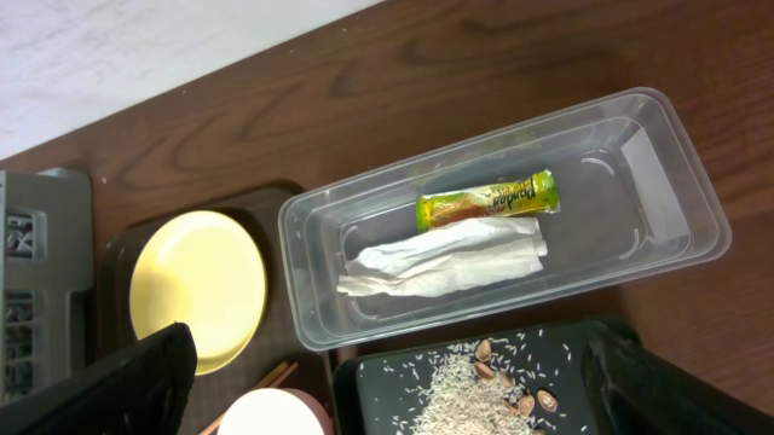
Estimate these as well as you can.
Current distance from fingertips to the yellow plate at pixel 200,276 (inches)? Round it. Approx. 17 in.
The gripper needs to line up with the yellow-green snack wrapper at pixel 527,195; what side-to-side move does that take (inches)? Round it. Right 5 in.
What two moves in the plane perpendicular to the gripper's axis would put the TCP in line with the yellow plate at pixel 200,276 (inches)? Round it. Left 9 in, down 8 in.
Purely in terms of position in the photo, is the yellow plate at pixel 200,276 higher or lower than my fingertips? Higher.
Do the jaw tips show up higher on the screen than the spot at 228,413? Yes.
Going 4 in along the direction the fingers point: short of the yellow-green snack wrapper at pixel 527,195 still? Yes.
